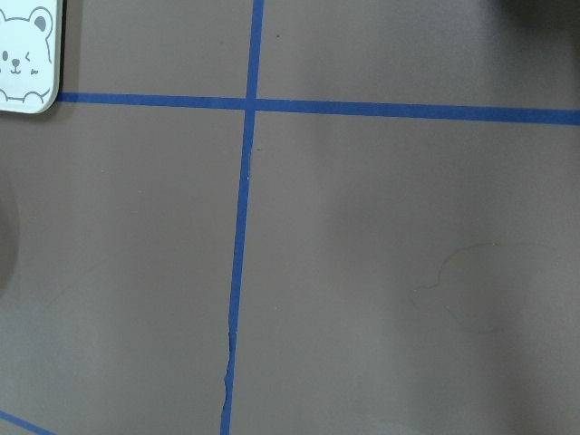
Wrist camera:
Query: The spot at pixel (397, 244) — depth in millimeters?
Result: 333
Query: The spot at pixel (93, 225) — depth in millimeters?
Result: 444
Query: The spot at pixel (49, 135) — depth in millimeters?
Result: 454
Query: The spot at pixel (104, 342) — depth in millimeters?
Result: 454
